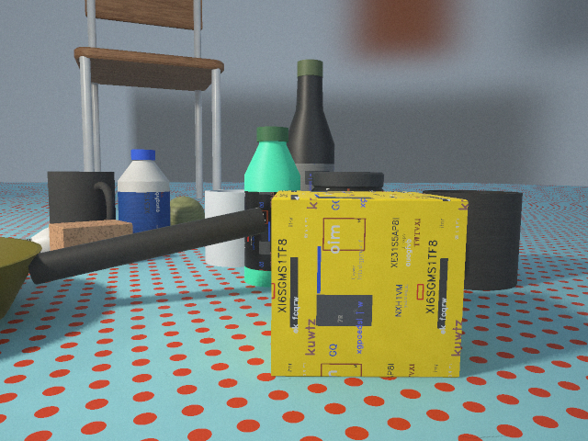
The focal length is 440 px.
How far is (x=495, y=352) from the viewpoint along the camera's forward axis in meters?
0.260

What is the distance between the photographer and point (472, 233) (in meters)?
0.396

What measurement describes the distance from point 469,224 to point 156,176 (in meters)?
0.377

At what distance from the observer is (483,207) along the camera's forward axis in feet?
1.286

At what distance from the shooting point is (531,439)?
0.174 meters

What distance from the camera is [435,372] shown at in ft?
0.742

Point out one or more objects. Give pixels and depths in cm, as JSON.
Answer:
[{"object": "bottle", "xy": [143, 193], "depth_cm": 55.2}, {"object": "box", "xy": [367, 284], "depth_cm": 22.1}]

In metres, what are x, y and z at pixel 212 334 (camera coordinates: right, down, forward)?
(-0.052, 0.074, 0.284)

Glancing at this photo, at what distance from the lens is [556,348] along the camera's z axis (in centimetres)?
26.7

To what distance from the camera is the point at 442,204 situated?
0.217m

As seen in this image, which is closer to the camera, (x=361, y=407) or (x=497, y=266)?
(x=361, y=407)

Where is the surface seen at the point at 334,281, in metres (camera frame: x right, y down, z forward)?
(0.020, 0.031, 0.221)

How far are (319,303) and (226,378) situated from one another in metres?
0.061

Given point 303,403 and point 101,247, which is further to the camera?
point 101,247

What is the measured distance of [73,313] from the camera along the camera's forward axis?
324 millimetres

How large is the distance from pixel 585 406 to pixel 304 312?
0.134 meters

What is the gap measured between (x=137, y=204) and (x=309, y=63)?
0.883 feet

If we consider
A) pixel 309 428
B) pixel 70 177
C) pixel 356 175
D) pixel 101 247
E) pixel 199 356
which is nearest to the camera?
pixel 309 428
